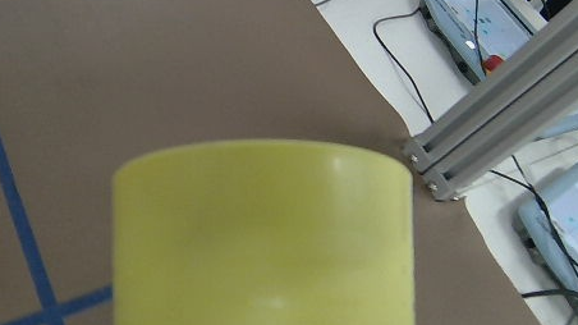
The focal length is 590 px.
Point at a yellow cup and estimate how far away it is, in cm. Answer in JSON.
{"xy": [262, 251], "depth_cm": 10.8}
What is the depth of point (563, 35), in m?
0.452
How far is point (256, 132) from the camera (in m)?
0.540
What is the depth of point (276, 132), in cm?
55.0
